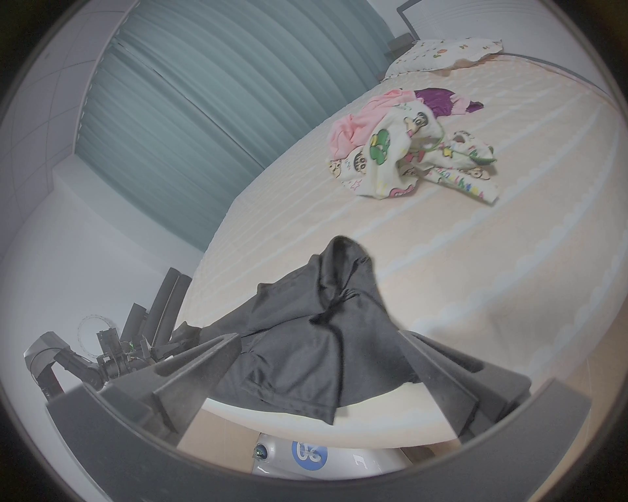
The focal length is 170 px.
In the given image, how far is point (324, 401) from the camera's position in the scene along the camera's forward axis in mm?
129

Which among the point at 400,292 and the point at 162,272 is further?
the point at 162,272

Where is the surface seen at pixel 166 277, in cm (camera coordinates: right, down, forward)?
(-187.1, 32.8, 172.7)

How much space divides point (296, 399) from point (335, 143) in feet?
1.330

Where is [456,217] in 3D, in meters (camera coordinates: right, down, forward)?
(0.167, -0.040, 0.159)

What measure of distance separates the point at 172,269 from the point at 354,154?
2522mm

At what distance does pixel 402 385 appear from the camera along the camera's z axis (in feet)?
0.368

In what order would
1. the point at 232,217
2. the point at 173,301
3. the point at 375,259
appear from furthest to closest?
the point at 173,301
the point at 232,217
the point at 375,259

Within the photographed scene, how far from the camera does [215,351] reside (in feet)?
0.215

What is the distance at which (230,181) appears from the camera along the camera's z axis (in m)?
1.593

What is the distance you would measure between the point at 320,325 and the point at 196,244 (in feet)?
8.701

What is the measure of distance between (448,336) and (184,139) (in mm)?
2088

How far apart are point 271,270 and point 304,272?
12.6cm

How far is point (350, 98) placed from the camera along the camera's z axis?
1110mm

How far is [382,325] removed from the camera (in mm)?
144

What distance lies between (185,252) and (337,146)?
8.357 ft

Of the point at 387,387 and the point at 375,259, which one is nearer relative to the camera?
the point at 387,387

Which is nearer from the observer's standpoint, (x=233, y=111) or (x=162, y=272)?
(x=233, y=111)

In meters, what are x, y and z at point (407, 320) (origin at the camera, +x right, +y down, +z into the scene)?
(0.090, 0.066, 0.144)

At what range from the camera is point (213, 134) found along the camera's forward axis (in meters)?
1.226

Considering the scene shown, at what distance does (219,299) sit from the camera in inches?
17.58

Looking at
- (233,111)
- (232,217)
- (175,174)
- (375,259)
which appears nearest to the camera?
(375,259)

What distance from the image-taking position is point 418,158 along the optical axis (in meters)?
0.191
